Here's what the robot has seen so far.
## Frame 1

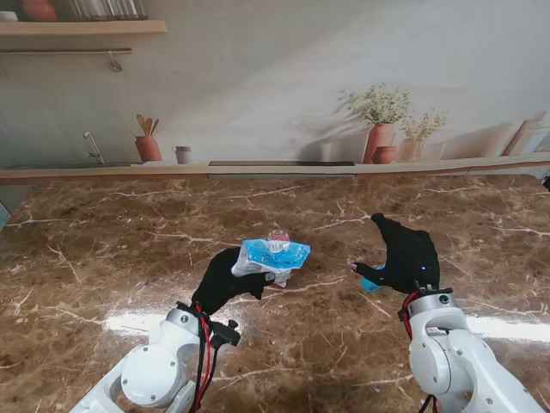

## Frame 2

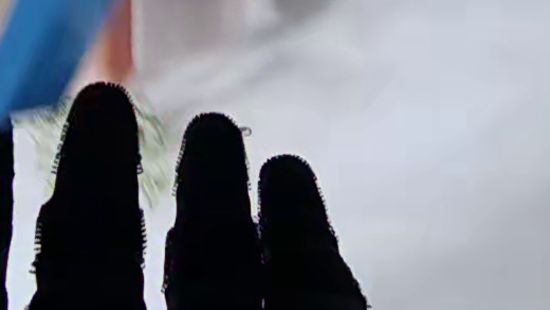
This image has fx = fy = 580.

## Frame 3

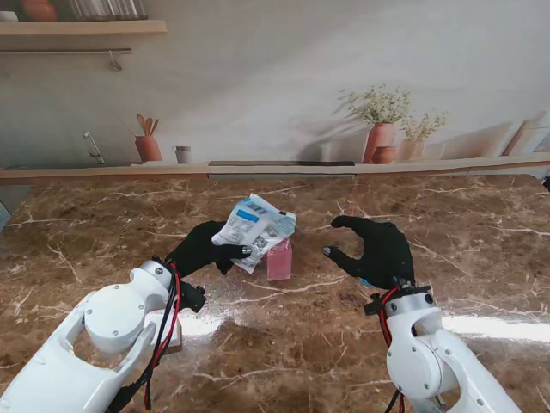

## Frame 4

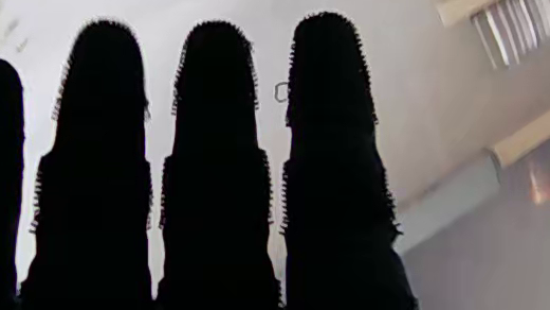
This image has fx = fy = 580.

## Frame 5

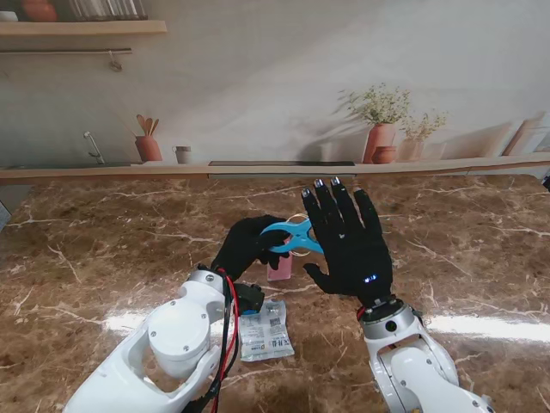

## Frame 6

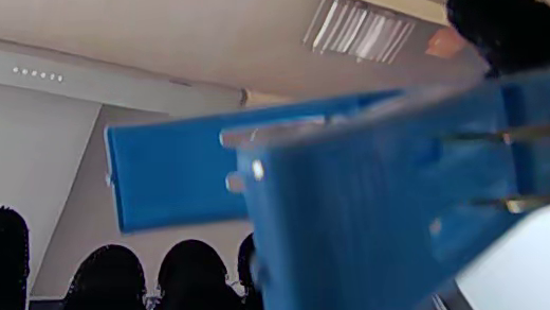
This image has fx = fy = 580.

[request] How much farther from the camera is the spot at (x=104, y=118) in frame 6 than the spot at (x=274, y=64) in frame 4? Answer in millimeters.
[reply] 138mm
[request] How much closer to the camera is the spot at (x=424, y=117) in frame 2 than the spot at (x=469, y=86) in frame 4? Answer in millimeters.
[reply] 103mm
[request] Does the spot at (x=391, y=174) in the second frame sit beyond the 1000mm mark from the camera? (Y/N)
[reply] N
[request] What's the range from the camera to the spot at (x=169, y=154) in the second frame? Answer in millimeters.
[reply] 596mm
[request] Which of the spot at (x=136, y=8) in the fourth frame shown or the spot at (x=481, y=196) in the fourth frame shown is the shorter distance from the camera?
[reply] the spot at (x=136, y=8) in the fourth frame shown
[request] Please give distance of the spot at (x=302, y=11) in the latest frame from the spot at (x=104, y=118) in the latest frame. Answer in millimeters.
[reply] 314mm
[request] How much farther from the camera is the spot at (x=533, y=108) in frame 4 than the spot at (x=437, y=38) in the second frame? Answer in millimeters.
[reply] 152mm
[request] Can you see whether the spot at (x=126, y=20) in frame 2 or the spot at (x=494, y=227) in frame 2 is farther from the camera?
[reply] the spot at (x=494, y=227) in frame 2
